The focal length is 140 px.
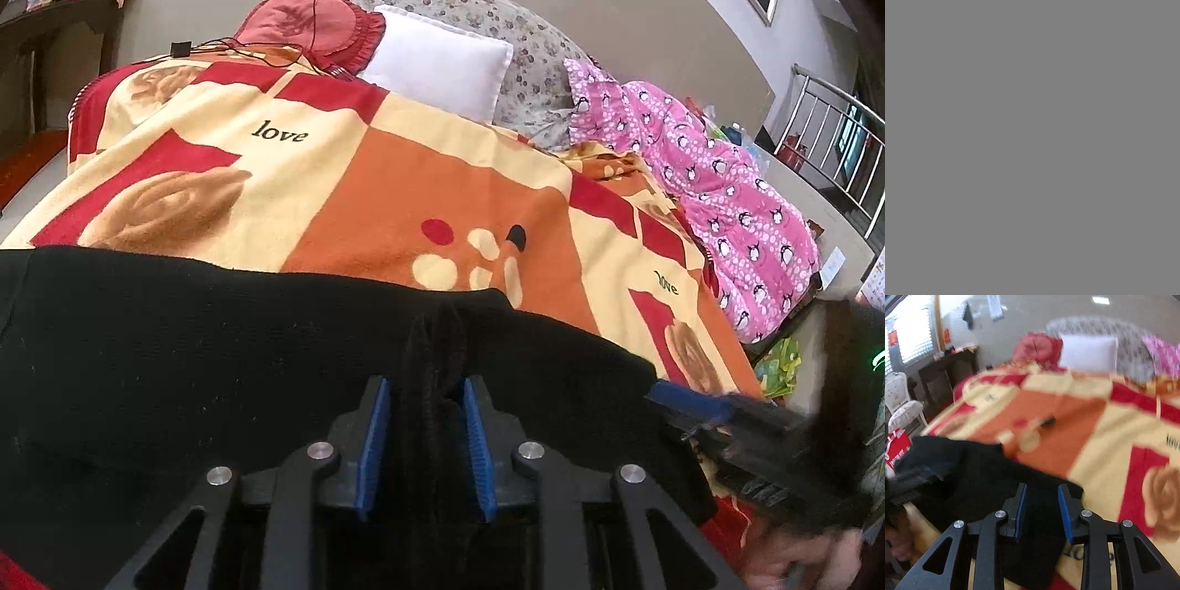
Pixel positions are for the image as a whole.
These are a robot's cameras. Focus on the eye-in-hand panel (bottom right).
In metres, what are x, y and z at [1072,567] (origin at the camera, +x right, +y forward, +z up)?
(0.037, 0.091, -0.122)

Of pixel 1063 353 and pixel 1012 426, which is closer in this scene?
pixel 1012 426

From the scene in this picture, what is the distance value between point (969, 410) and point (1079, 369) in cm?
64.0

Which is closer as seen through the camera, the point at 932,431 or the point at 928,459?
the point at 928,459

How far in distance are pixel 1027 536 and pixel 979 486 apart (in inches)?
3.05

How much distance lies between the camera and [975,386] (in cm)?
46.7

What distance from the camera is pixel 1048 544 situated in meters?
0.10

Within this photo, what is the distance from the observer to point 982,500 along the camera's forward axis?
0.14 metres

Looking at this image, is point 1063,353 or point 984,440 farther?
point 1063,353

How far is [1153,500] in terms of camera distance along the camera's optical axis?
0.12 meters

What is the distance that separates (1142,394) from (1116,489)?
0.26 meters

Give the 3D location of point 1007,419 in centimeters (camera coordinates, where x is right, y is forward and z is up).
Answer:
(-5.6, 30.3, 5.2)

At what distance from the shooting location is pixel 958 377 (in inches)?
73.85

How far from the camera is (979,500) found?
5.39 inches

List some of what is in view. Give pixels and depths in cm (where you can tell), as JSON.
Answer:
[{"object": "dark cabinet", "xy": [944, 363], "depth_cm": 127.0}, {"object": "white chair", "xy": [900, 401]}]

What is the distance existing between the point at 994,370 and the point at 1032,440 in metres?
0.76

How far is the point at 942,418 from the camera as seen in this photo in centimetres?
37.2

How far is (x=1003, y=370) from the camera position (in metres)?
0.75
